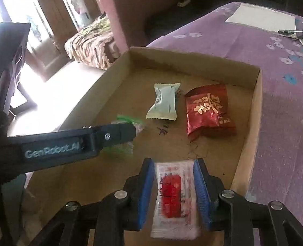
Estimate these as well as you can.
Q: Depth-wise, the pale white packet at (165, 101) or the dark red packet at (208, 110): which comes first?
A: The dark red packet is closest.
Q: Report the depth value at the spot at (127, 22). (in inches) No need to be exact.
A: Depth: 43 inches.
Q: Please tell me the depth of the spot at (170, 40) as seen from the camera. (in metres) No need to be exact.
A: It's about 0.32 metres away.
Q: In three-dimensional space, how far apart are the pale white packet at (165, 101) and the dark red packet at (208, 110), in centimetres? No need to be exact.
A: Straight line: 5 centimetres.
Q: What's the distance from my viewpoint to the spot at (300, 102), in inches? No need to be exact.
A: The spot at (300, 102) sits about 6 inches away.
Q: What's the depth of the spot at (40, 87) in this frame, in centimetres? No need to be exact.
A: 236 centimetres, roughly.
